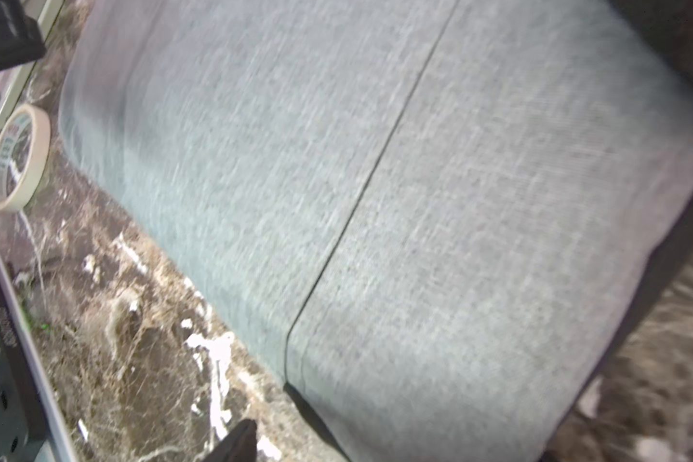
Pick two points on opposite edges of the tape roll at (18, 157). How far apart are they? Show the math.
Actual size ≈ 9.1 cm
Edges: (1, 210), (36, 106)
Size in the image = √((36 - 1)² + (210 - 106)²) = 110 px
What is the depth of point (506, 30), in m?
0.086
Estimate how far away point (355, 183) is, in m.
0.098
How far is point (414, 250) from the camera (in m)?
0.089
